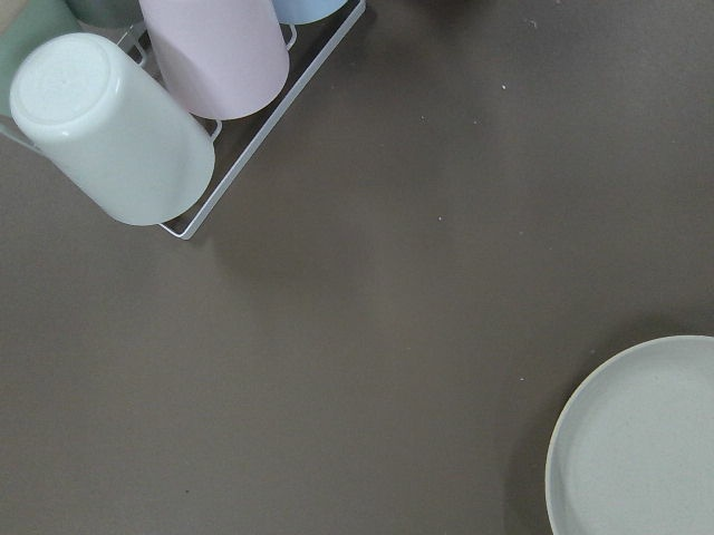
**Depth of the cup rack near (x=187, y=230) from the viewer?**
The camera is 0.374 meters from the cup rack near (x=187, y=230).

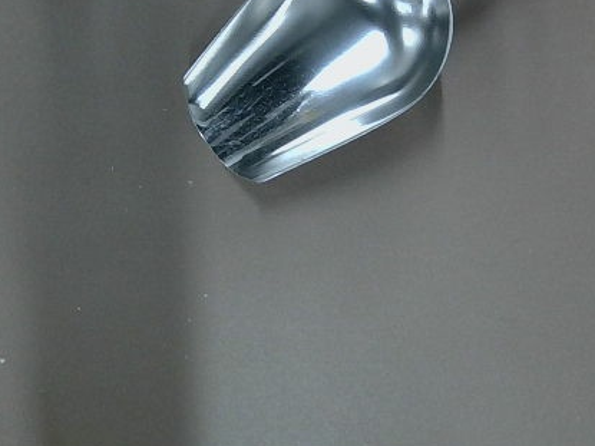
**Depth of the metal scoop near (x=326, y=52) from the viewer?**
The camera is 0.342 meters from the metal scoop near (x=326, y=52).

